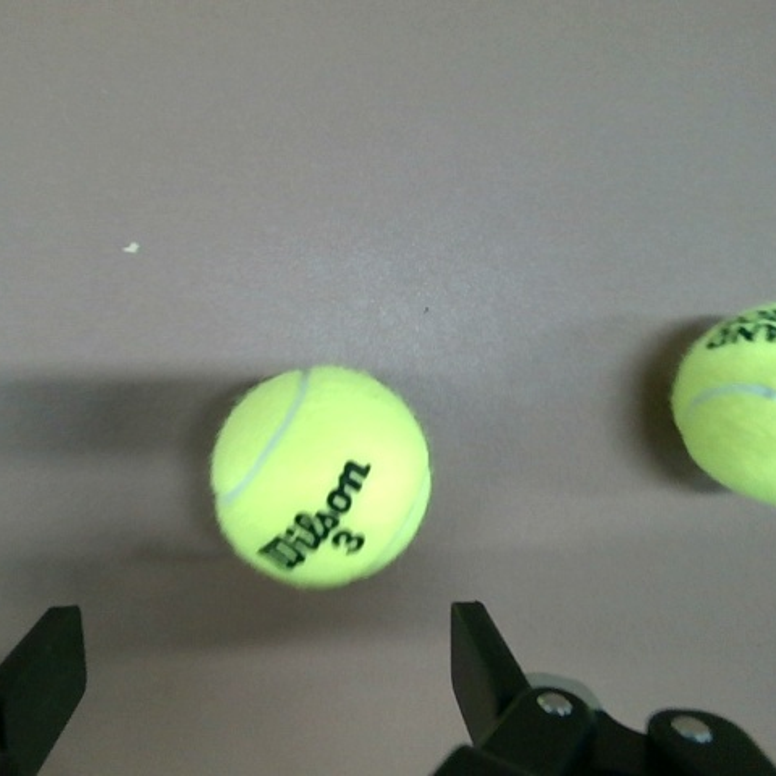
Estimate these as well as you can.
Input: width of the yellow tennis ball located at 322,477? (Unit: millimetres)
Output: The yellow tennis ball located at 322,477: about 64 millimetres.
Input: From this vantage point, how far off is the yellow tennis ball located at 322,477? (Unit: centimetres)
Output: About 16.8 centimetres.
